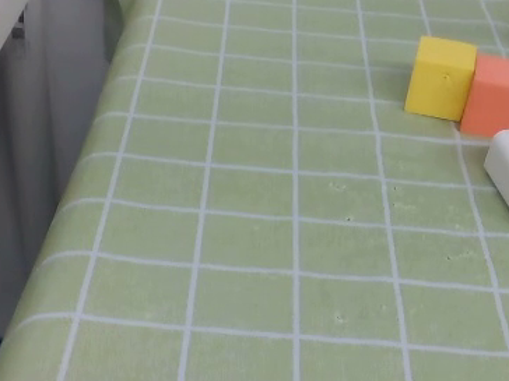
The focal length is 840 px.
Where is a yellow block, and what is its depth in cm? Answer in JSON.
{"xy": [446, 63], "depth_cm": 50.5}
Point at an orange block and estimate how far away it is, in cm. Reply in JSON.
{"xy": [502, 91], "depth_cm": 49.3}
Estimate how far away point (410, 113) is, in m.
0.53
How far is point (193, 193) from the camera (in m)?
0.45
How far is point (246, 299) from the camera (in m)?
0.39
